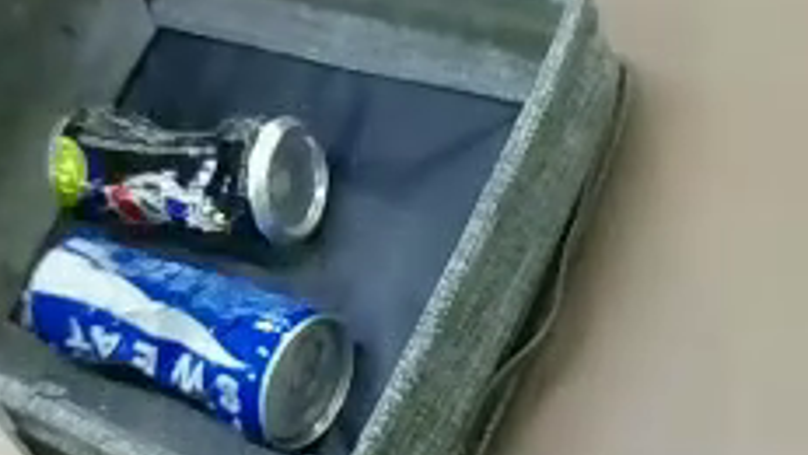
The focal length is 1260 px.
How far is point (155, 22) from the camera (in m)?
0.580
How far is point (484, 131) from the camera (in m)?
0.497
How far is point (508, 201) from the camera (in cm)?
40.4
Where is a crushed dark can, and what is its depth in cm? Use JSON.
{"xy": [250, 173], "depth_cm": 48.1}
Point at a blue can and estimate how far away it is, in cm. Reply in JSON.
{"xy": [267, 362], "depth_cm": 44.1}
